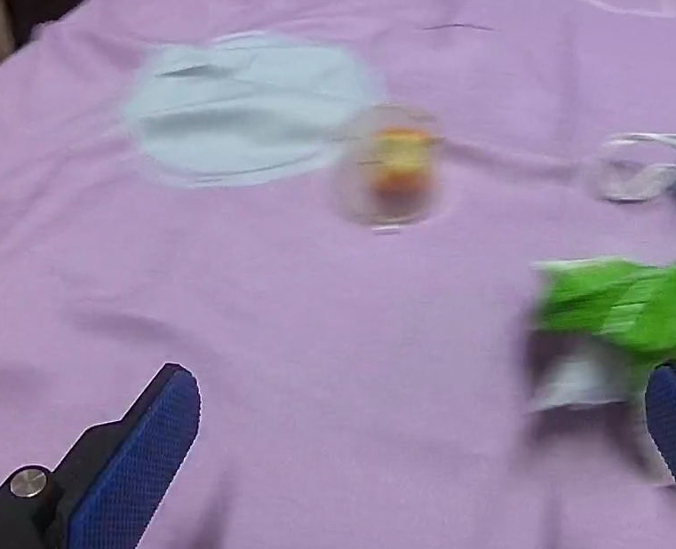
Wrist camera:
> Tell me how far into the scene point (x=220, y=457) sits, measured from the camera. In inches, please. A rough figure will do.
7 inches
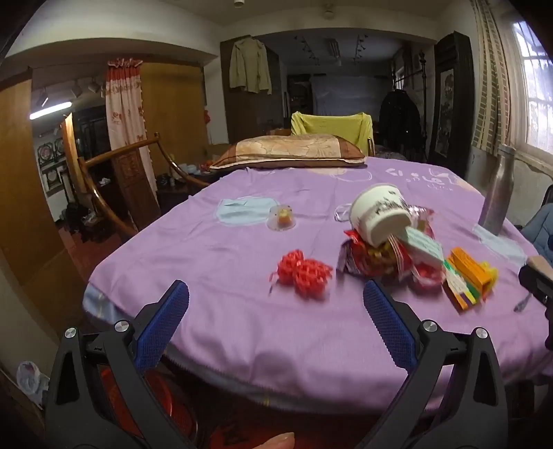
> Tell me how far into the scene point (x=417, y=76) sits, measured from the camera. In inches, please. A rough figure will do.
74 inches
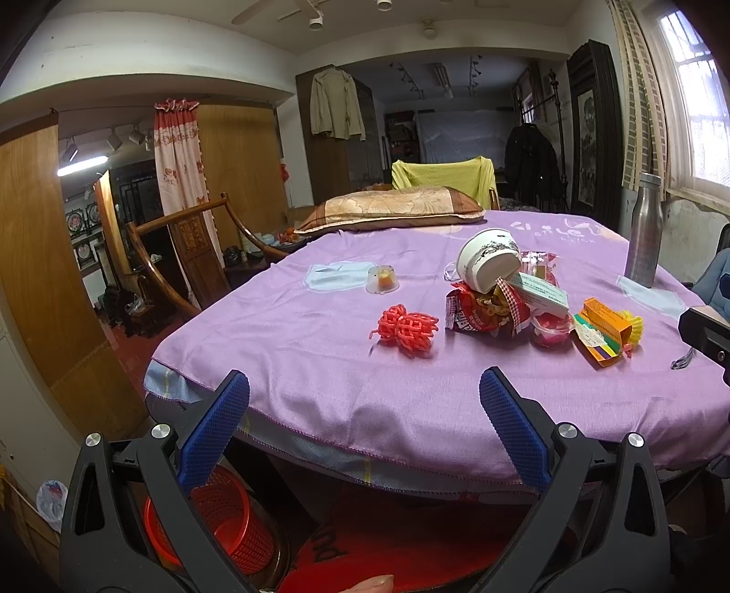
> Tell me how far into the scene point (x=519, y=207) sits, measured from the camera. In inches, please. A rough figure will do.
103 inches
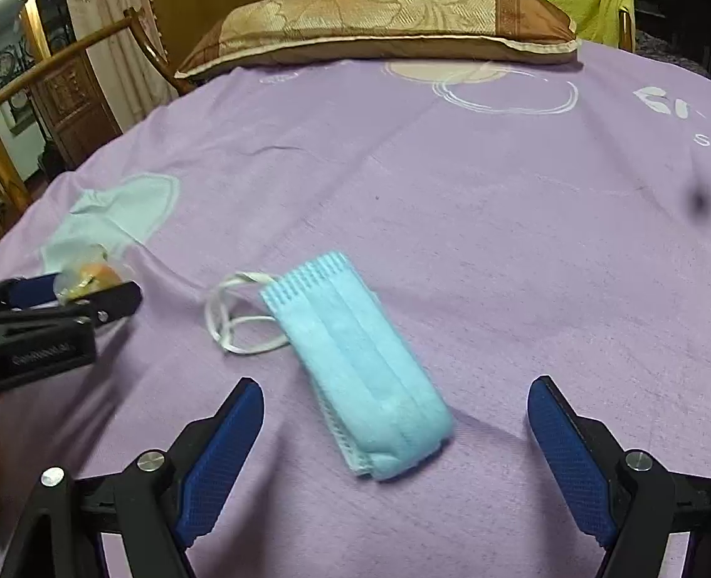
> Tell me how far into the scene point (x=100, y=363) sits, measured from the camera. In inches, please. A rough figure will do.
7 inches
